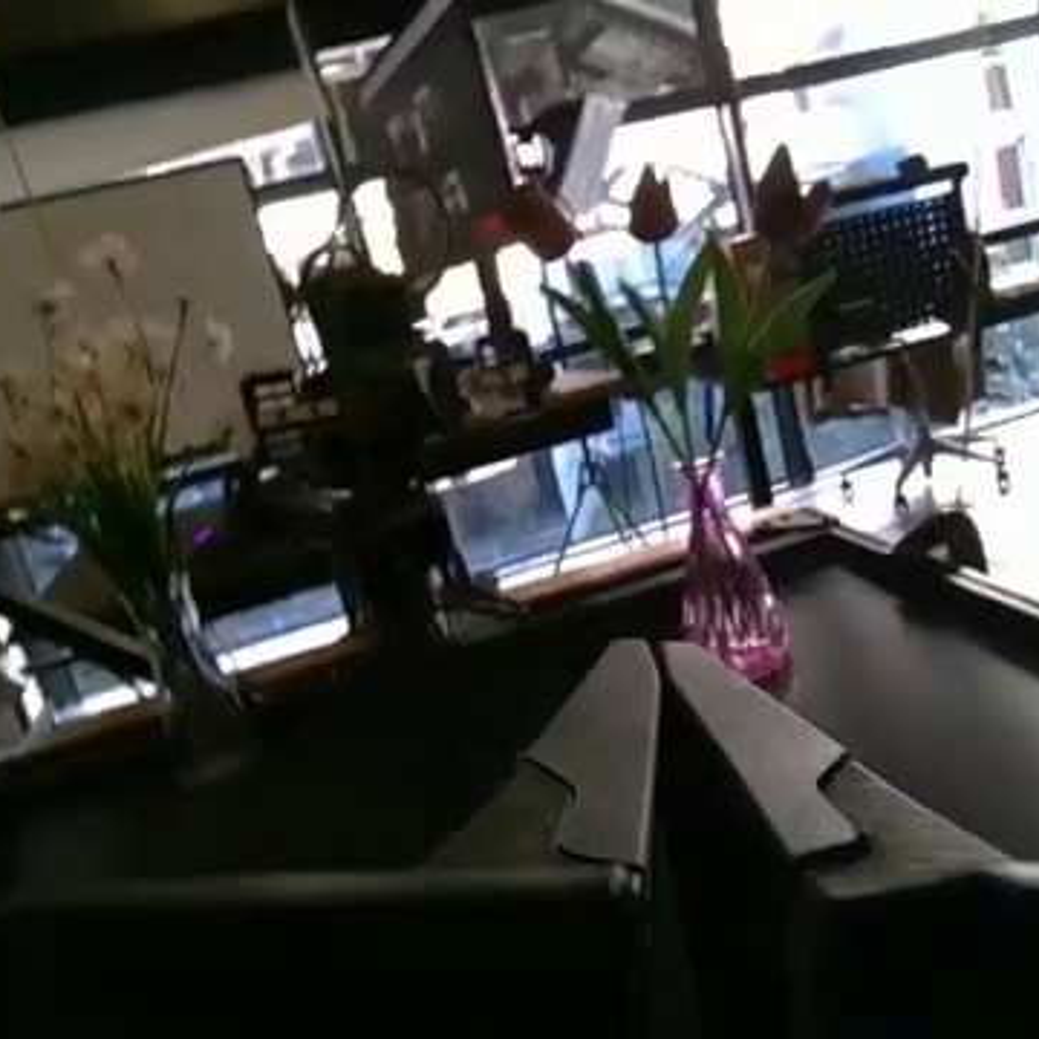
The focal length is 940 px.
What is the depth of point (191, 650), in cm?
66.3
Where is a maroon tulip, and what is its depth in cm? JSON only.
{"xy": [789, 212], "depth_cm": 50.6}
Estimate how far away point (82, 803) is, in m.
0.684
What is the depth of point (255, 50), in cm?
368.7
